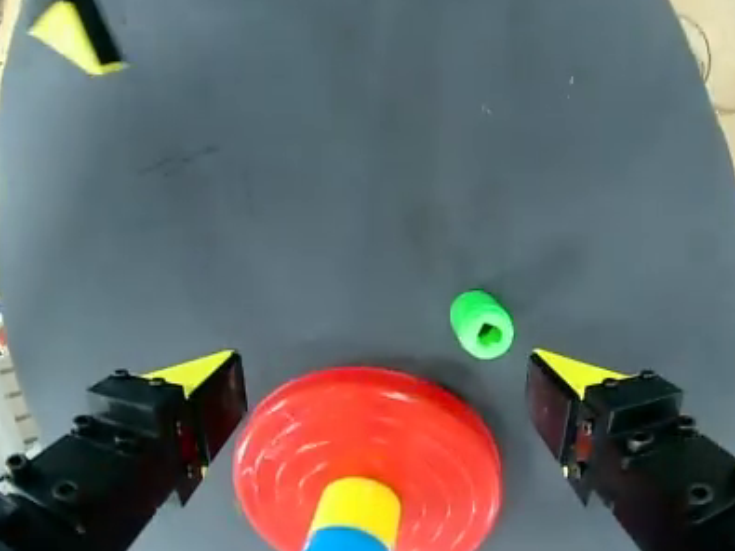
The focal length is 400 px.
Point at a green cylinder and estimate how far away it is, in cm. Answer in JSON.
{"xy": [484, 330], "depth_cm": 17.6}
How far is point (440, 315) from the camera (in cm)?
22.0
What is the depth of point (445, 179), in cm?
22.5
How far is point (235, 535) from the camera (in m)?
0.217
